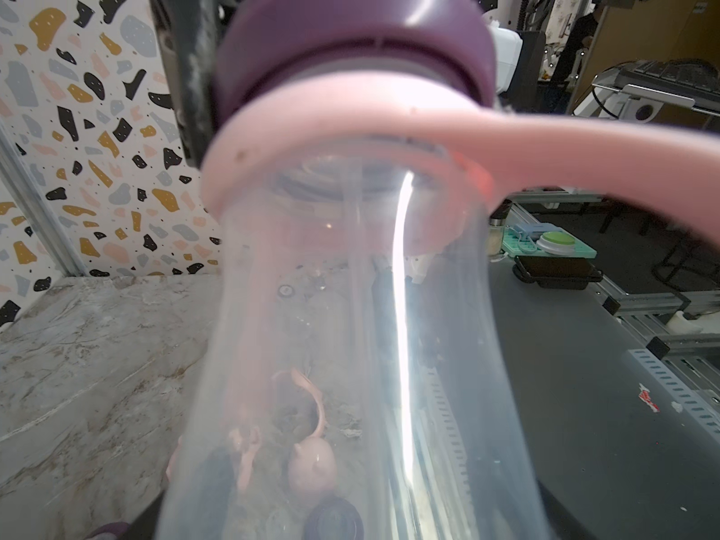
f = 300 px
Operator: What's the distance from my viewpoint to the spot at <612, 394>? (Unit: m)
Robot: 0.505
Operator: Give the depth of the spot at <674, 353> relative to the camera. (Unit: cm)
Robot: 58.1
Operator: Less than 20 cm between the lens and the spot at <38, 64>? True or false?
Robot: False
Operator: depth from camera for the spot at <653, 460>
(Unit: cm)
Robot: 42.6
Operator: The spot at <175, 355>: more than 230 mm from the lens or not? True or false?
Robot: True
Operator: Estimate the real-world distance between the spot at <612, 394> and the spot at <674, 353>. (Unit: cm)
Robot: 18.9
